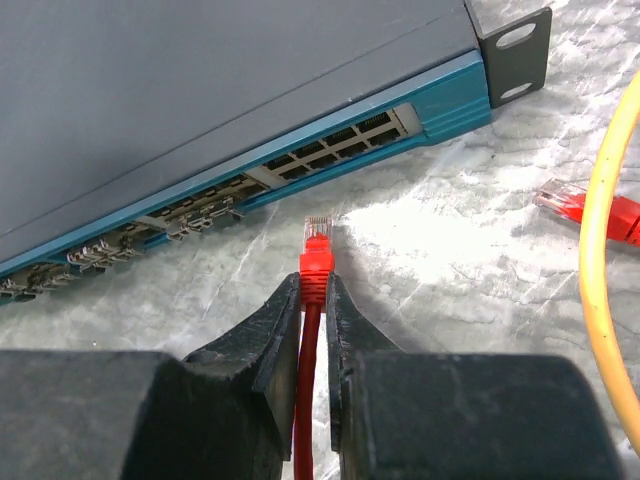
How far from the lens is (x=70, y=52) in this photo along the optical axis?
228 mm

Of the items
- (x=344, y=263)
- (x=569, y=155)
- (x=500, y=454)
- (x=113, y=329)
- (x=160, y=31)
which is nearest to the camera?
(x=500, y=454)

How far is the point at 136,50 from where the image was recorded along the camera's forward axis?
198 millimetres

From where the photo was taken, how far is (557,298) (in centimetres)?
13.3

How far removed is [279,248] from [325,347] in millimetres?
51

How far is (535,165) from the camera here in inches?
5.70

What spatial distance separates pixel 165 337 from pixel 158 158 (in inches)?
3.74

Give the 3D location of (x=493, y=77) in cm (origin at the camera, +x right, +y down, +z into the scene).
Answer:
(5.8, -5.6, 13.5)

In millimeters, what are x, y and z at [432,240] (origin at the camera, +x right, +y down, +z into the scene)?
(42, 1, 156)

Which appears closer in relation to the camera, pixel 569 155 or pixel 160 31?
pixel 569 155

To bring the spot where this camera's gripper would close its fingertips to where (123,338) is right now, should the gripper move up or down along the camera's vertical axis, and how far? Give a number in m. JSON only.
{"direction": "down", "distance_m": 0.038}

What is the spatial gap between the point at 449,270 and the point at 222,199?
105mm

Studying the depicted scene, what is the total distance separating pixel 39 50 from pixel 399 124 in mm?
242

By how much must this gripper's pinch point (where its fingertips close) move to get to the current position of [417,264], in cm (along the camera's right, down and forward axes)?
(4.1, -0.8, 0.7)

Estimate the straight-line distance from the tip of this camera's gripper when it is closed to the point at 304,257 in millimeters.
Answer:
14

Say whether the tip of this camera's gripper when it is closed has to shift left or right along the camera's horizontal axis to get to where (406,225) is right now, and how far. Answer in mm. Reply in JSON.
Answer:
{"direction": "right", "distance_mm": 38}

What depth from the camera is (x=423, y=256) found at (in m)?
0.156

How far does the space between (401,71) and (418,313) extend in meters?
0.088

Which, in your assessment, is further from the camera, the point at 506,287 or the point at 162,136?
the point at 162,136

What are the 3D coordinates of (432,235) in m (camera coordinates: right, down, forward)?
(0.042, -0.001, 0.156)

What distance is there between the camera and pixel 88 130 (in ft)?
0.664

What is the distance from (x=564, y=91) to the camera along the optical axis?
0.145m

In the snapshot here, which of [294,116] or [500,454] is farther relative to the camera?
[294,116]

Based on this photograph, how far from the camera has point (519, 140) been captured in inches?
5.86

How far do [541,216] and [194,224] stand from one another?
0.484 ft

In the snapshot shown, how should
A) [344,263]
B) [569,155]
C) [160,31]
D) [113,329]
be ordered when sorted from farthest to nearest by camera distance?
[113,329], [160,31], [344,263], [569,155]

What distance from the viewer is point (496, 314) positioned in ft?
0.460
